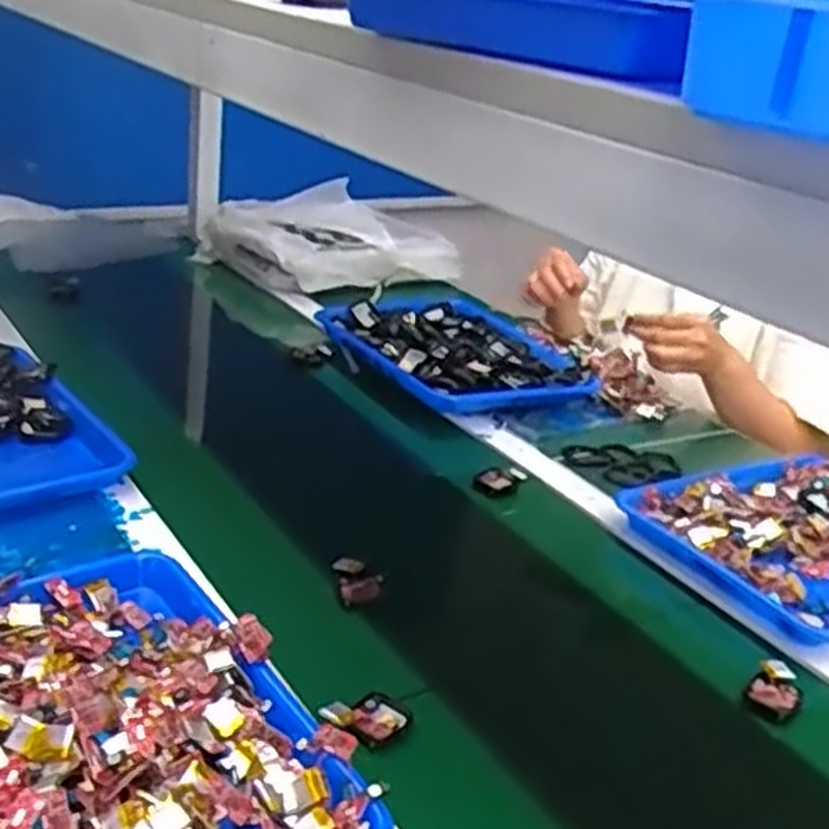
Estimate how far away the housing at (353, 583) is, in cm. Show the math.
Edges: (334, 583), (383, 583)
Real size ≈ 4.1 cm
Size in pixels = 383 − 334 = 49 px
Focal length ≈ 960 px
Distance = focal length × real size / size in pixels = 960 × 4.1 / 49 = 80.3 cm
